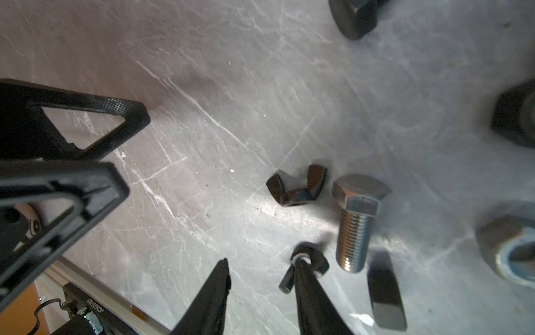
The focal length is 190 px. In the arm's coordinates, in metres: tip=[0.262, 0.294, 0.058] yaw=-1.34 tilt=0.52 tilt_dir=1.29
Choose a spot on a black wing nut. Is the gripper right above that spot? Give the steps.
Black wing nut: pixel (321, 262)
Going straight down, the gripper lands at: (287, 226)
Gap right in the image ≈ 0.026 m
Gap up in the image ≈ -0.012 m
Image right, in the arm's axes = (cos(yaw), sin(yaw)) = (cos(-1.34), sin(-1.34)) = (0.229, -0.973)
Image up, in the arm's axes = (-sin(yaw), cos(yaw)) = (0.973, 0.229)
Move = gap right · image right + gap up · image up = 0.026 · (0.229, -0.973) + (-0.012) · (0.973, 0.229) = (-0.006, -0.028) m
New position = tip + move = (0.262, 0.294) + (-0.006, -0.028) = (0.256, 0.266) m
Length of the move = √((-0.006)² + (-0.028)²) = 0.029 m
Lined up (within 0.02 m)? 0.029 ≥ 0.02, so no
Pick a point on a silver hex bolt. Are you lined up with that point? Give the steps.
Silver hex bolt: pixel (355, 223)
Going straight down, the gripper lands at: (287, 226)
Gap right in the image ≈ 0.042 m
Gap up in the image ≈ 0.021 m
Image right, in the arm's axes = (cos(yaw), sin(yaw)) = (cos(-1.34), sin(-1.34)) = (0.229, -0.973)
Image up, in the arm's axes = (-sin(yaw), cos(yaw)) = (0.973, 0.229)
Move = gap right · image right + gap up · image up = 0.042 · (0.229, -0.973) + 0.021 · (0.973, 0.229) = (0.030, -0.036) m
New position = tip + move = (0.262, 0.294) + (0.030, -0.036) = (0.292, 0.258) m
Length of the move = √(0.030² + (-0.036)²) = 0.047 m
Lined up (within 0.02 m)? 0.047 ≥ 0.02, so no
